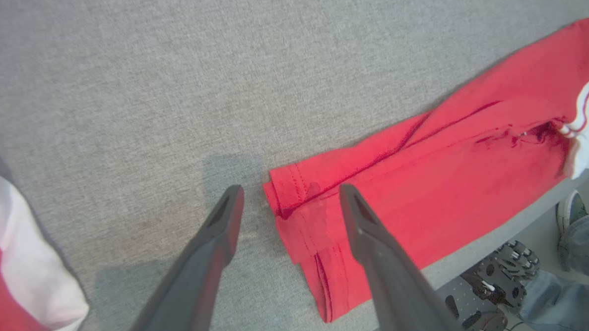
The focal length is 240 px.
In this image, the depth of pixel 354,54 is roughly 173 mm.
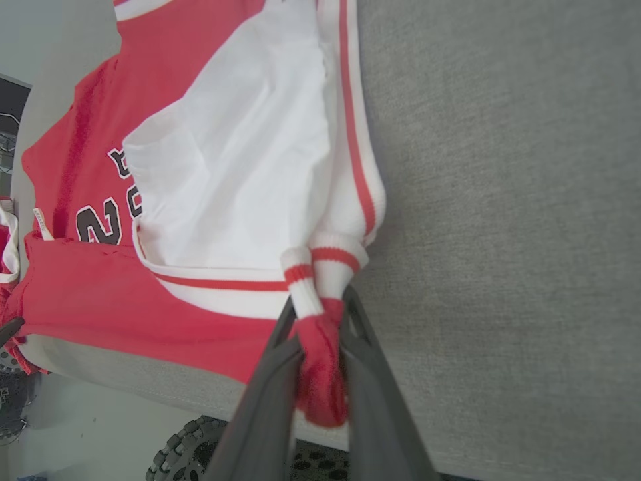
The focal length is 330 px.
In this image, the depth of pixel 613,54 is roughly 84 mm.
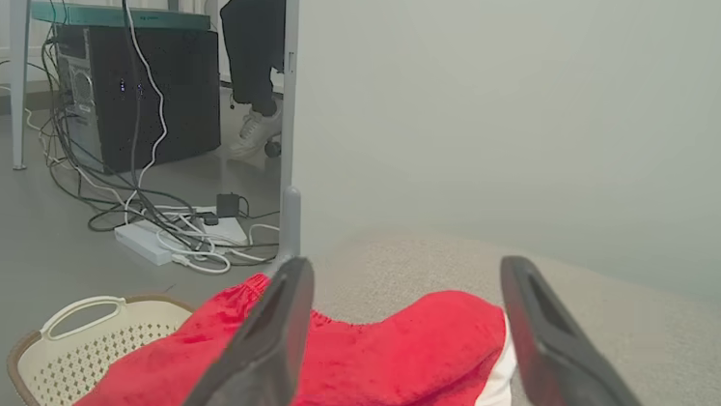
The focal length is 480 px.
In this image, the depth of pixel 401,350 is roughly 297 mm.
